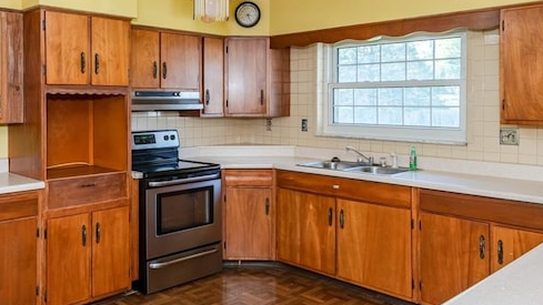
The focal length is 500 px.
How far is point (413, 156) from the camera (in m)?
3.791
